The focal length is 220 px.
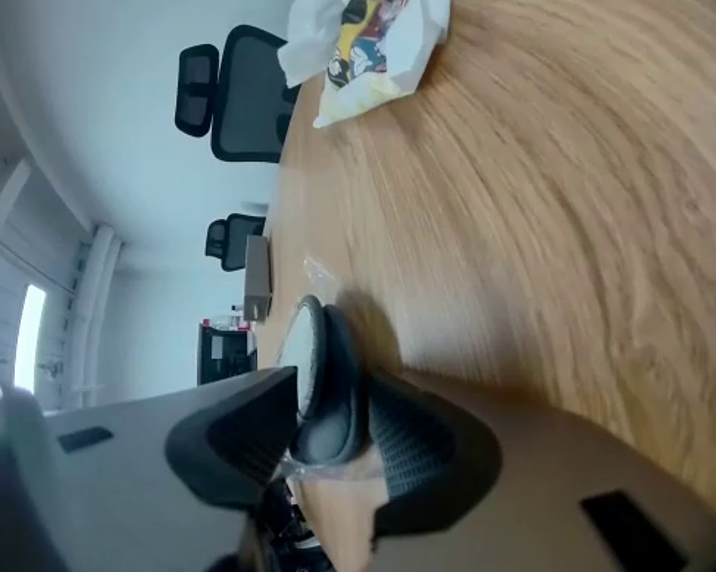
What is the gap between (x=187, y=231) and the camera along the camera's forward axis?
5.928 feet

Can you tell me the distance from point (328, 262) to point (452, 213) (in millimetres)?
130

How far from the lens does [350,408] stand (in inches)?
4.84

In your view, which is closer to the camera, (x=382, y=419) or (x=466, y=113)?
(x=466, y=113)

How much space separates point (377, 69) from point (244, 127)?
0.909 metres

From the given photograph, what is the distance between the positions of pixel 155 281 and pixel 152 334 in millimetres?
655

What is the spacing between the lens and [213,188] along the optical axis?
146.5 centimetres

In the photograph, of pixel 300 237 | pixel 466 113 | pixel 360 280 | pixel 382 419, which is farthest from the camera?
pixel 300 237

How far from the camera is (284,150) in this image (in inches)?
20.35

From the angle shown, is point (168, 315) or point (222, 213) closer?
point (222, 213)

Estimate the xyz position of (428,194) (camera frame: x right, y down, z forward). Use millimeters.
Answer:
(31, -39, 91)

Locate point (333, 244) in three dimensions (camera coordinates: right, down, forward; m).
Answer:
(-0.021, -0.035, 0.185)

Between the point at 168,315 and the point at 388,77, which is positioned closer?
the point at 388,77

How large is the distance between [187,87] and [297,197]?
2.798 ft

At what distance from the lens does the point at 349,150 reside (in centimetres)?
16.1

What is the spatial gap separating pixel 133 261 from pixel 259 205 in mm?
1861

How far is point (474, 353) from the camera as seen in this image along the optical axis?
7.2cm

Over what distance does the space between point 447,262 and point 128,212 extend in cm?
259.9

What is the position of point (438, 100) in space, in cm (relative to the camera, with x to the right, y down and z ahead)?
(3.9, -8.3, 8.0)

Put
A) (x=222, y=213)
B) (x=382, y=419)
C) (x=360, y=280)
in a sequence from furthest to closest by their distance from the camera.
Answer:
(x=222, y=213) > (x=360, y=280) > (x=382, y=419)

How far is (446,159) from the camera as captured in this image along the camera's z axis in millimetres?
81

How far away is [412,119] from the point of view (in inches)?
3.78

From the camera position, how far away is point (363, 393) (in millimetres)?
126
